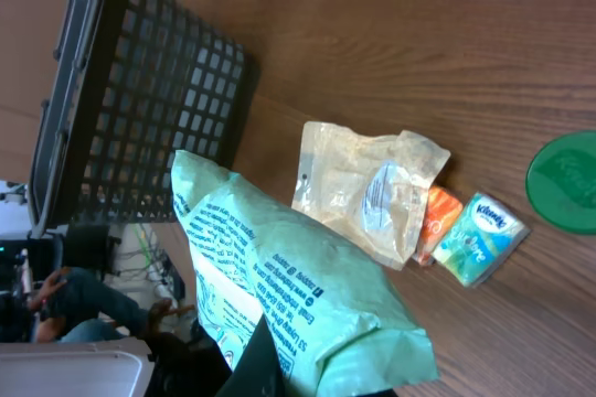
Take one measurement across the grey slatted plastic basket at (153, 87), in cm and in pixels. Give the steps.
True size ≈ 38.2 cm
Edges: (44, 107), (237, 143)
Apparent size = sqrt((237 - 44)^2 + (143 - 107)^2) = 196 px
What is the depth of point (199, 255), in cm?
10.8
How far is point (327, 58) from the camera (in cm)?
54.3
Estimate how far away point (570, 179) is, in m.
0.229
